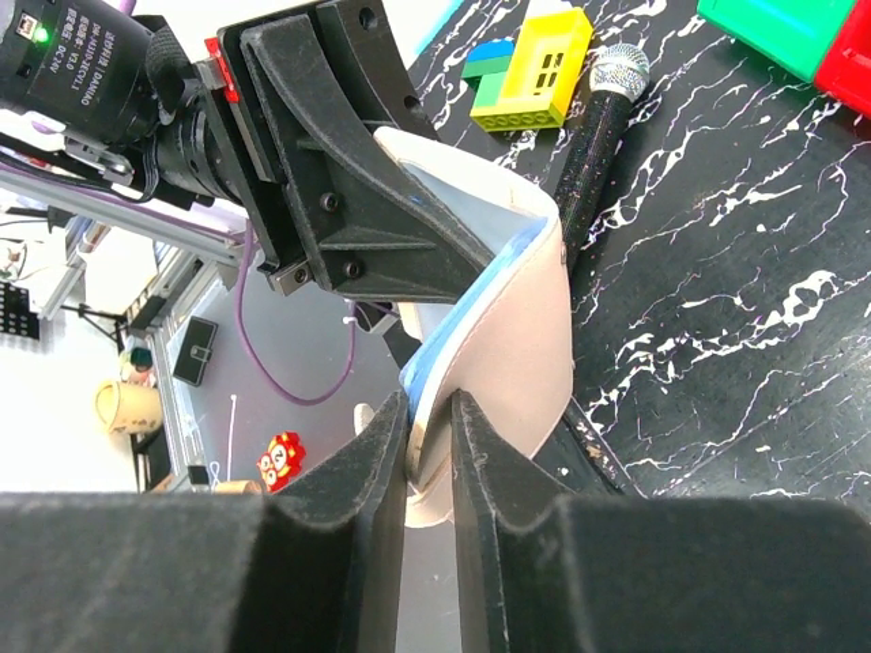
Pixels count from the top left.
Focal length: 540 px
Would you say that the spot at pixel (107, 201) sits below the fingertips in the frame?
no
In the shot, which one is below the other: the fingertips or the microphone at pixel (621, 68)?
the fingertips
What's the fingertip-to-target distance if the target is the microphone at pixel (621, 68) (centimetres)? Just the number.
41.9
